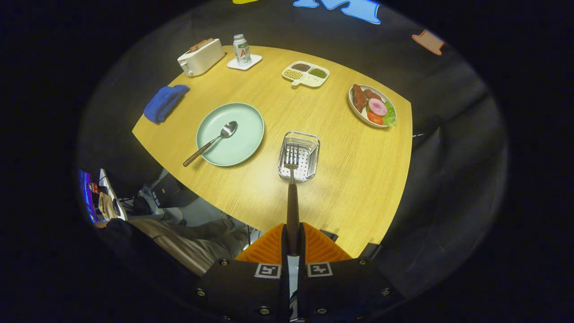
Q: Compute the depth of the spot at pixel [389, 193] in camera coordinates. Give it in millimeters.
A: Close to 302 millimeters.
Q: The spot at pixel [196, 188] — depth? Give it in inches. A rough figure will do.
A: 11 inches.
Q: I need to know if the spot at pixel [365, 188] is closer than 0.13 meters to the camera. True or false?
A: False
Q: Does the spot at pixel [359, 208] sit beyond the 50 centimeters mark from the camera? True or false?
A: False
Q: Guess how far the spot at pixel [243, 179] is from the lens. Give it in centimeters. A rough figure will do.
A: Maybe 30 centimeters.
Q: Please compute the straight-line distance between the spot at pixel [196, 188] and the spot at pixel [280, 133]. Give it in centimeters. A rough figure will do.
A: It's about 24 centimeters.
